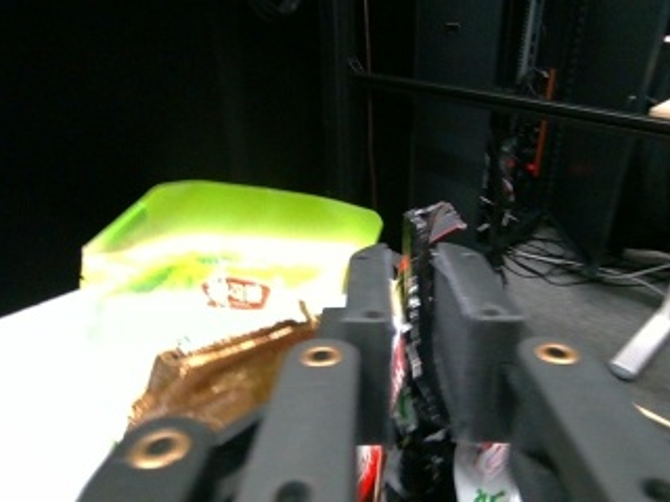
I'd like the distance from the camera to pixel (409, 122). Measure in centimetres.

Roughly 154.3 centimetres.

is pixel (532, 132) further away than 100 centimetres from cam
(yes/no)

Yes.

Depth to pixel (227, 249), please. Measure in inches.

Roughly 10.5 inches.

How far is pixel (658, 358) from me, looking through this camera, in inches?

Roughly 50.5 inches.

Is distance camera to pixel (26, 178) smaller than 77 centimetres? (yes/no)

No.

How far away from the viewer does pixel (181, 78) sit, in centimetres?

Roughly 122.0 centimetres.

